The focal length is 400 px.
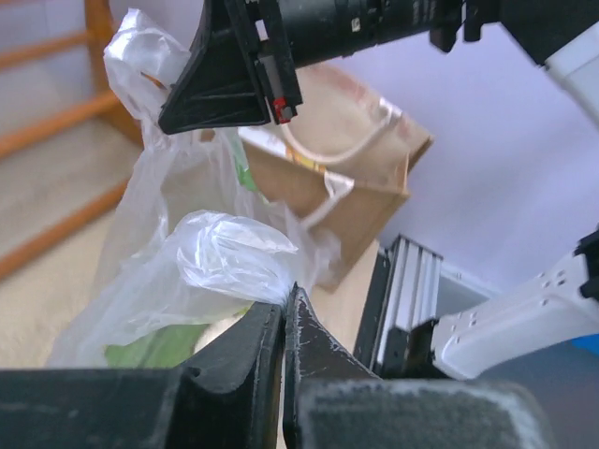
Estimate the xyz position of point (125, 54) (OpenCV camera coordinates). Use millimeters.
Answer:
(-103, -100, 239)

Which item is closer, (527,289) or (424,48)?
(527,289)

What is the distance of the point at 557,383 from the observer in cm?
68.9

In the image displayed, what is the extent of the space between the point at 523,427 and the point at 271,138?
0.641 m

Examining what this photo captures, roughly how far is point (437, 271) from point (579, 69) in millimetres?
580

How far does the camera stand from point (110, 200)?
0.609 m

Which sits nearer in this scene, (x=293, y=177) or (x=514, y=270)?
(x=293, y=177)

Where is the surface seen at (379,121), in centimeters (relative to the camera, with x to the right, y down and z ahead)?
(11.9, -15.3, 59.5)

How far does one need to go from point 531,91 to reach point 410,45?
174 mm

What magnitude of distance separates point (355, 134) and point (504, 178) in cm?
24.9

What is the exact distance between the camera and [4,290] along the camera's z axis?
0.504 metres

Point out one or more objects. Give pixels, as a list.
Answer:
- bag [227, 257]

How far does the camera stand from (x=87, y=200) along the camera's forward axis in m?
0.616

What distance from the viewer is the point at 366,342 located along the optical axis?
24.81 inches

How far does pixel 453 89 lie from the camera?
0.564 metres

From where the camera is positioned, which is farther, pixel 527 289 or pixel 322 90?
pixel 322 90

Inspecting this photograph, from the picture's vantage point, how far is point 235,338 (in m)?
0.094

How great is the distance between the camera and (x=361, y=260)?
2.401 ft
